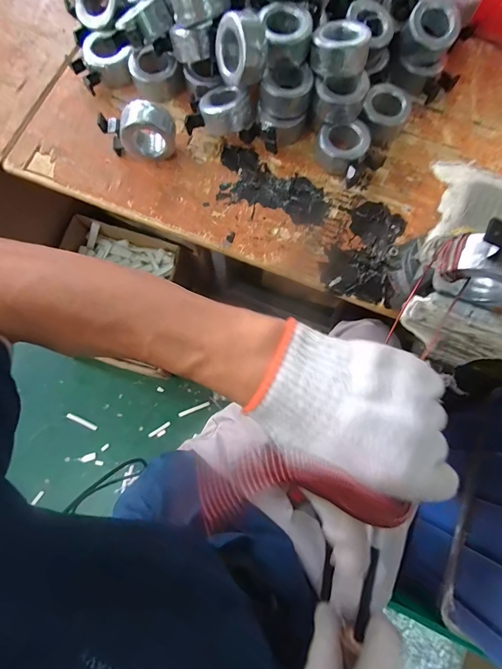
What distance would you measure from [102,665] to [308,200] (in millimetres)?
511

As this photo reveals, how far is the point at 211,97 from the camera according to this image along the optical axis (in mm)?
500

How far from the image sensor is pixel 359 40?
1.452ft

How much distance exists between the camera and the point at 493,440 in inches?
36.00

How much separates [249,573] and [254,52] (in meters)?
0.632

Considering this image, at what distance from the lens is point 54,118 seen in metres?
0.531

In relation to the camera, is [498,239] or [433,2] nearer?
[498,239]

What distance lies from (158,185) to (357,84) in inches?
11.70

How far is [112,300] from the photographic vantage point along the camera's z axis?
0.734 ft

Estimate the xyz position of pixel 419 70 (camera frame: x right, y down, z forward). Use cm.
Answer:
(25.3, -39.4, 53.7)

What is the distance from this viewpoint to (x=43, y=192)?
848mm

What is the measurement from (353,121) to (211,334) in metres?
0.422

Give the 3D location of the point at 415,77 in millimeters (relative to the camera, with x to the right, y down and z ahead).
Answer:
(248, -388, 542)

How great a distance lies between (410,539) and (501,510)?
14.68 inches

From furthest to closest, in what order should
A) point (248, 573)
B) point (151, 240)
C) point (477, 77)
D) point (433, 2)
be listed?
point (151, 240)
point (477, 77)
point (433, 2)
point (248, 573)

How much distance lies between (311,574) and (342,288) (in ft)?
1.251

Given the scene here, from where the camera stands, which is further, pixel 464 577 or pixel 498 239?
pixel 464 577

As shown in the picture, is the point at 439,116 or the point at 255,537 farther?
the point at 439,116

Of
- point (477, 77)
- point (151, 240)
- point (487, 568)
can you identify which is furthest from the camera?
point (151, 240)

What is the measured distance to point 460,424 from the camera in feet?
3.388

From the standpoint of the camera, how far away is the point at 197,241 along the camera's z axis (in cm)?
49.5

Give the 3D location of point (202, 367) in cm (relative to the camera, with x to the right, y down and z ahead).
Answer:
(-3.0, 2.0, 22.4)

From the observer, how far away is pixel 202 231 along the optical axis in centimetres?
49.2
